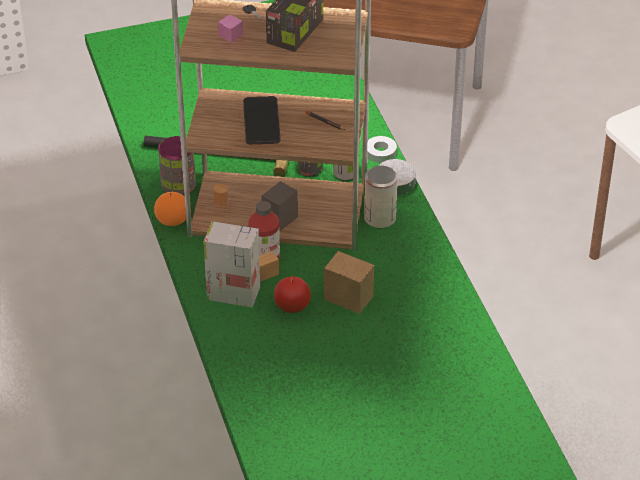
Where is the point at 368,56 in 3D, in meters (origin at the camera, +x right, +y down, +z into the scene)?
(0.096, -0.365, 3.599)

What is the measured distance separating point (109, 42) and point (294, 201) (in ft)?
2.51

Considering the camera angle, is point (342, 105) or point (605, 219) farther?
point (605, 219)

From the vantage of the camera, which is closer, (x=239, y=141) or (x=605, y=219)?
(x=239, y=141)

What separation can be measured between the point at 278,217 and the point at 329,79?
1.753ft

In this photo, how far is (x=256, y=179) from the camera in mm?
3846

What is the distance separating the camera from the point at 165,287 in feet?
15.68

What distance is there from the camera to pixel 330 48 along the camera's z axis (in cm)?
344.0

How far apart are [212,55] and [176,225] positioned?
1.508 ft

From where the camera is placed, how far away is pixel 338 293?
3.57m

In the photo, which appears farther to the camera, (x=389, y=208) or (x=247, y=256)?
(x=389, y=208)

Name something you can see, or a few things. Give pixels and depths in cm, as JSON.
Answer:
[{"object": "bottle", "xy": [266, 228], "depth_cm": 360.6}, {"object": "phone", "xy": [261, 120], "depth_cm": 362.4}]

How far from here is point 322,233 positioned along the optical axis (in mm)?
3724

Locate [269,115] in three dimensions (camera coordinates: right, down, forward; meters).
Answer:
(-0.101, -0.250, 3.635)

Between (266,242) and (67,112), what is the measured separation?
1838 millimetres

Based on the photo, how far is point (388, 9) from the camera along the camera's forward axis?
193.14 inches

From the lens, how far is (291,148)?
140.69 inches

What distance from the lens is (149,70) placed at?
414.0cm
